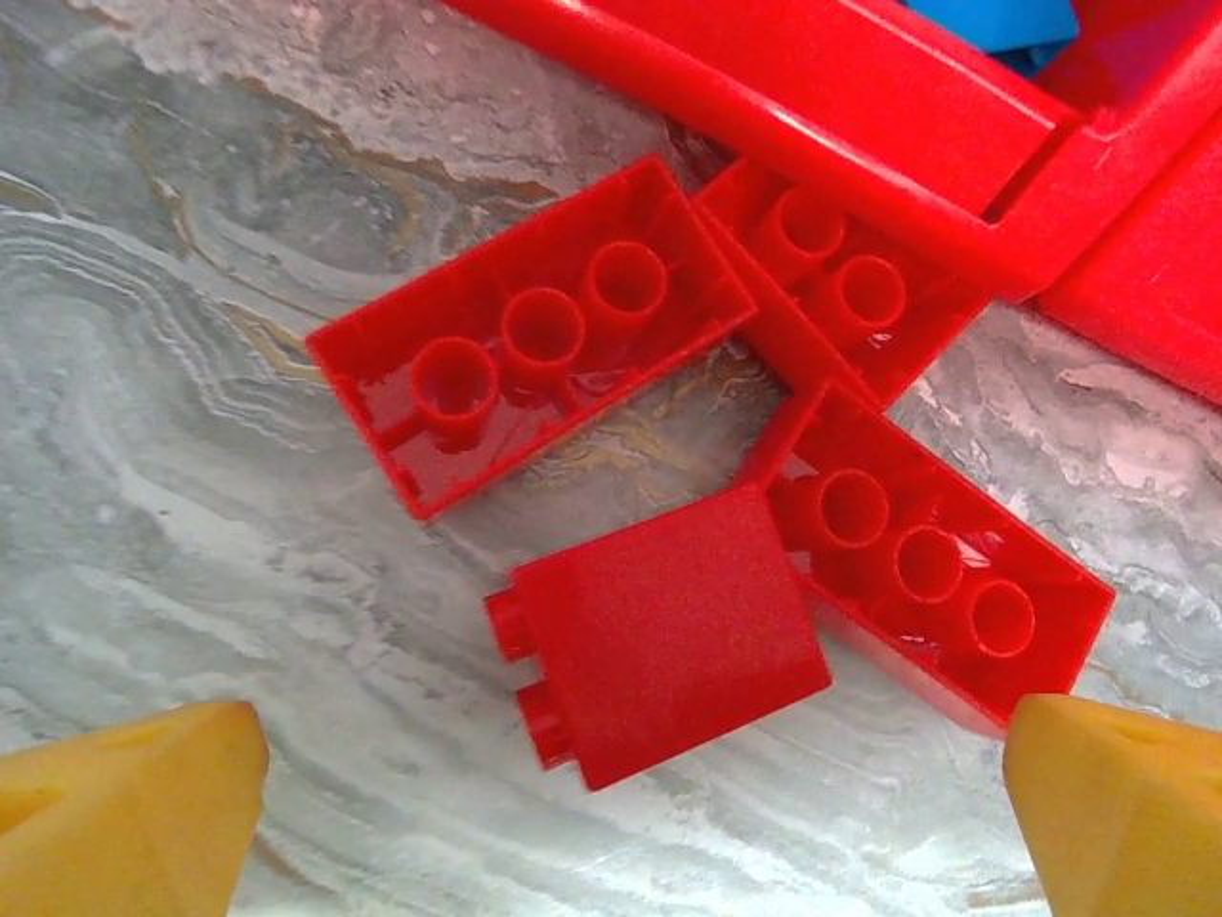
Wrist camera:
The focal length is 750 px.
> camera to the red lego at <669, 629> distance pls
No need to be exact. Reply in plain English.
Close to 103 millimeters.
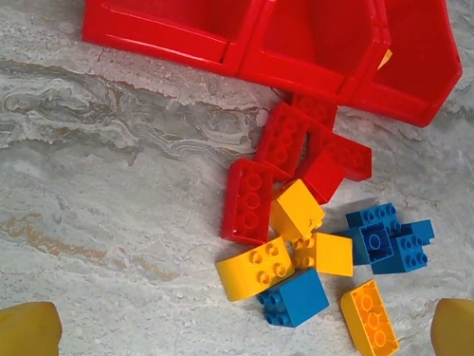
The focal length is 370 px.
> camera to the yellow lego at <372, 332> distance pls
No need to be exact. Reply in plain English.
Close to 318 millimeters.
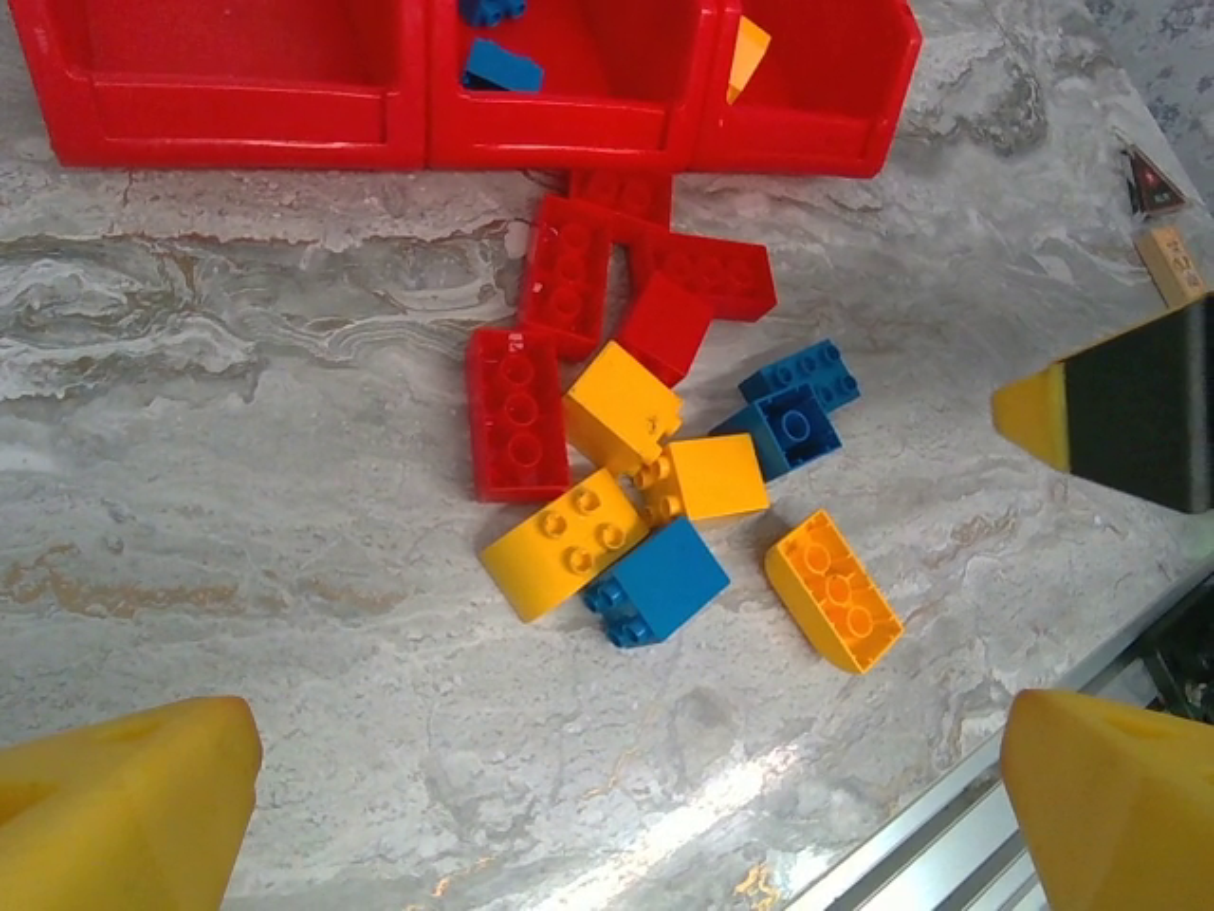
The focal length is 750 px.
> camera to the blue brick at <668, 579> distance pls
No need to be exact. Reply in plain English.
Close to 272 millimeters.
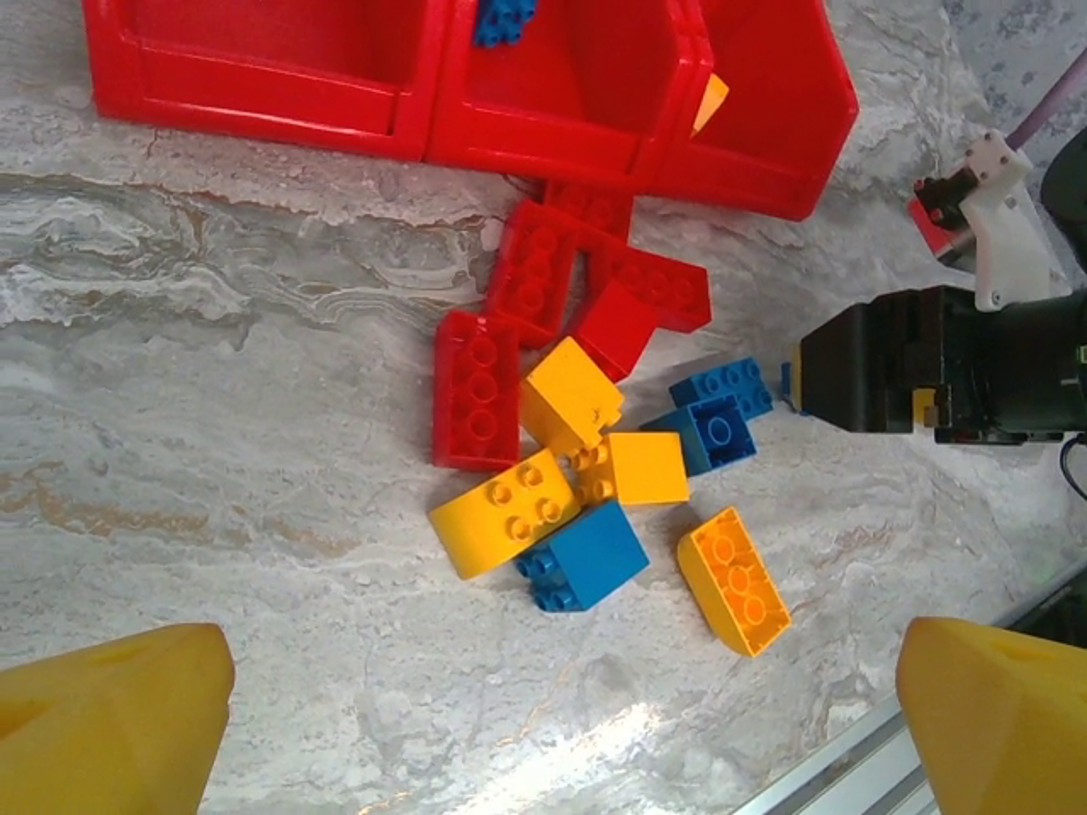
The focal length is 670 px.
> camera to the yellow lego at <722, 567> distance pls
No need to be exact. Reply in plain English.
Close to 316 millimeters.
